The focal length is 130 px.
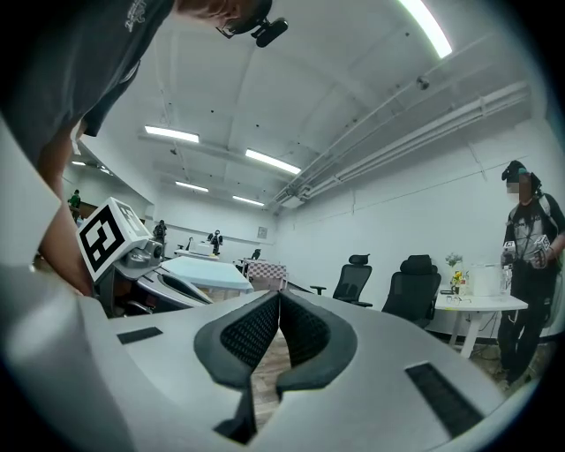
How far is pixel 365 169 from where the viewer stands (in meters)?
2.170

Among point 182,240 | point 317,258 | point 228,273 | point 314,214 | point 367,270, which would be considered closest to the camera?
point 228,273

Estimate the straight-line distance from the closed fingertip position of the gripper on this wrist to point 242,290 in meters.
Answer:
1.037

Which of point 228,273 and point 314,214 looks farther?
point 314,214

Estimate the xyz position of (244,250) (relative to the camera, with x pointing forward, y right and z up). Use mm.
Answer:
(5558, -1553, -1062)

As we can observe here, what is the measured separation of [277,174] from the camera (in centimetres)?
375.2

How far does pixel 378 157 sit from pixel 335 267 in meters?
2.375

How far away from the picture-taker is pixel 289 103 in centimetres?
201.6

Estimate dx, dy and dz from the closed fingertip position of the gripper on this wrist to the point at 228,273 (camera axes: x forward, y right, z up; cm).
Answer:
(114.5, -51.7, -42.7)

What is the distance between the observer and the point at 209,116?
7.446 feet

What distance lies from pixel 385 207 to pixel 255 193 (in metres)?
4.309

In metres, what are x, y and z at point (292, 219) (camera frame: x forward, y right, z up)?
(5.211, 0.480, 0.240)

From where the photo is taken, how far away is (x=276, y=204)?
18.777 feet

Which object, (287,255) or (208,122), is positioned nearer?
(208,122)

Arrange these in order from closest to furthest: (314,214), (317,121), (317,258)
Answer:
(317,121)
(317,258)
(314,214)

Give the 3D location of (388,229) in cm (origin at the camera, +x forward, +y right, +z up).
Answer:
(193.5, 186.9, -6.2)

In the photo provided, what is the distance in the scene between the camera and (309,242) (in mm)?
3946

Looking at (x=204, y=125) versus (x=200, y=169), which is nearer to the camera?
(x=204, y=125)

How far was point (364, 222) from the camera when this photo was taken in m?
2.429

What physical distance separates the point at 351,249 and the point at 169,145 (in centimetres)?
528.1

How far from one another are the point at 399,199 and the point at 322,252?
2116mm

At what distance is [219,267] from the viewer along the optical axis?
1534mm

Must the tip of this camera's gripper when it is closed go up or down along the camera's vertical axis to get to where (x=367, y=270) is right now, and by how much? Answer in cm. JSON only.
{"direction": "down", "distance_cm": 49.5}

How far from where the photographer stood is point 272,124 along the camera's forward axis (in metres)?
2.492

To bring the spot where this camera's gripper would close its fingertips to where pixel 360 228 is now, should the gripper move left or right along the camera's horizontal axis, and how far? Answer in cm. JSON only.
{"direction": "right", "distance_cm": 163.7}

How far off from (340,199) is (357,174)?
0.896 metres

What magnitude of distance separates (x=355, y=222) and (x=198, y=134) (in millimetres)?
3559
